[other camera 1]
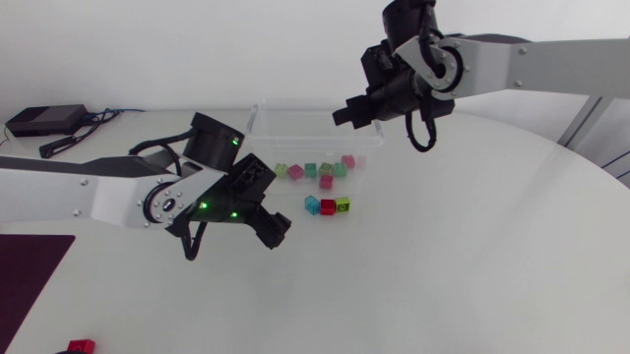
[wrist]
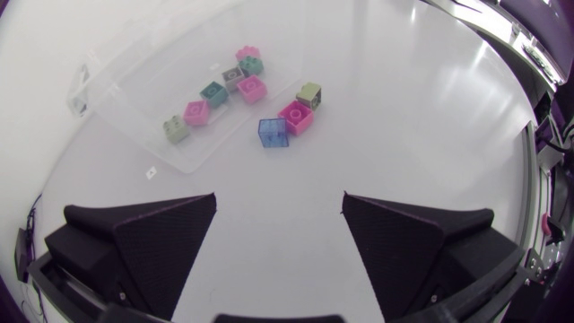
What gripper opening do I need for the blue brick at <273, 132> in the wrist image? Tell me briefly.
Roughly 1.3 inches.
